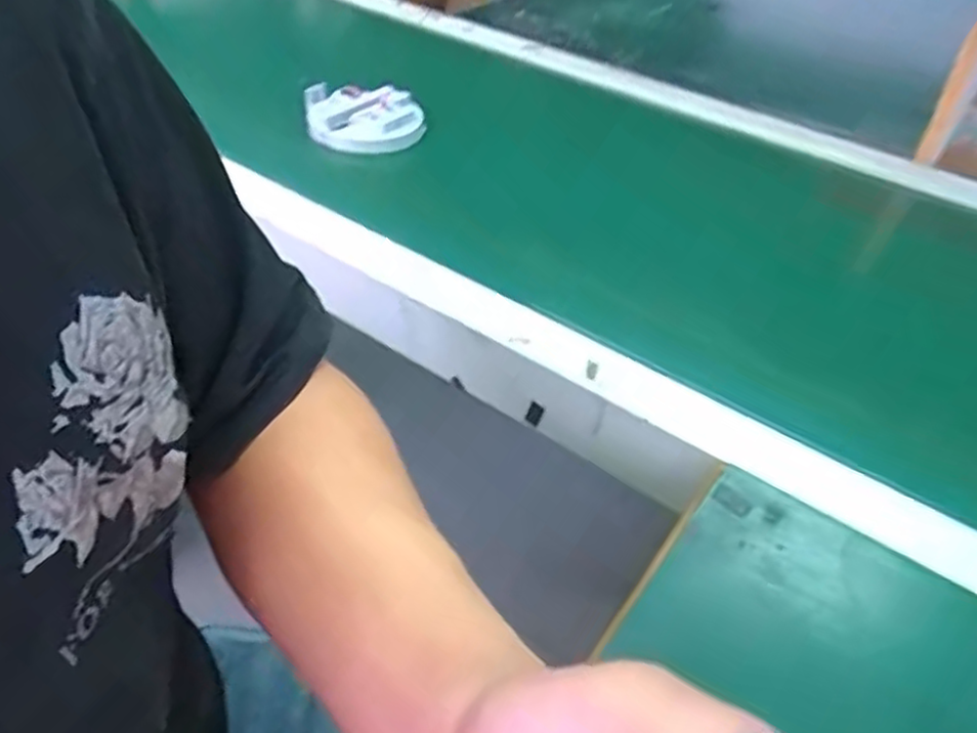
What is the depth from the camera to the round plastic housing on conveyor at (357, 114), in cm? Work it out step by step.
Edge pixels: (305, 119), (426, 123)
Physical size across the line of sight ~ 11.1 cm
Apparent size = sqrt((426 - 305)**2 + (123 - 119)**2) = 121 px
Focal length ~ 710 px
Distance from the camera = focal length * physical size / apparent size = 710 * 11.1 / 121 = 65.1 cm
